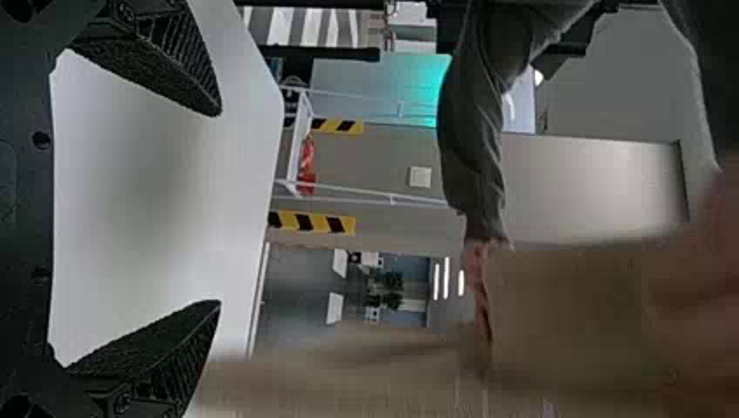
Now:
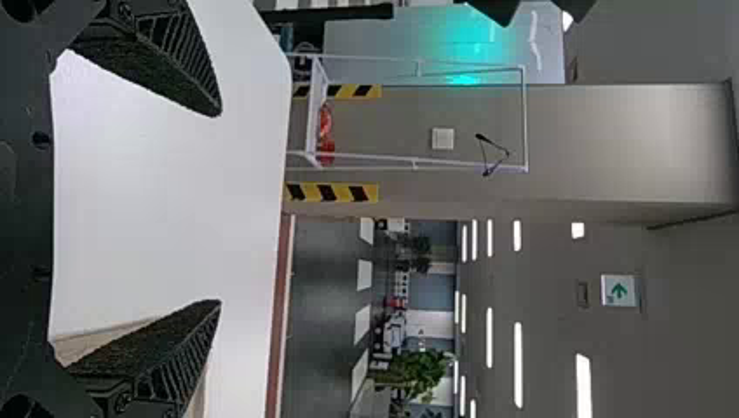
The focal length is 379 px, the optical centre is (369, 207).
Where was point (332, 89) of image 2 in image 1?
[316, 122]
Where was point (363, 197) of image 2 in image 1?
[340, 229]
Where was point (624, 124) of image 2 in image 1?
[588, 175]
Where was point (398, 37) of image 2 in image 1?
[382, 79]
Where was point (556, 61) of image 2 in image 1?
[527, 113]
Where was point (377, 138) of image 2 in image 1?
[357, 172]
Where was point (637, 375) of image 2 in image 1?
out of view
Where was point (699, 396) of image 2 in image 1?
out of view
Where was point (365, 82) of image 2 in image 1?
[348, 118]
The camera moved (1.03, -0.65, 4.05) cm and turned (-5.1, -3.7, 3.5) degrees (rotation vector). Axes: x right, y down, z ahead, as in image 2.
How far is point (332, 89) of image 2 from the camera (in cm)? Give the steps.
Same point in image 1: (316, 122)
Lens distortion: small
Without the rotation = (316, 122) rotated by (5.1, 3.7, -3.5) degrees = (334, 89)
Parallax in x = 334 - 332 = 2 px, too small to triangulate
Depth by eye: about 234.7 cm
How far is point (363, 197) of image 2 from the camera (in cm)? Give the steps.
Same point in image 1: (340, 229)
Lens distortion: small
Without the rotation = (340, 229) rotated by (5.1, 3.7, -3.5) degrees = (365, 196)
Parallax in x = 365 - 363 = 2 px, too small to triangulate
Depth by eye: about 221.7 cm
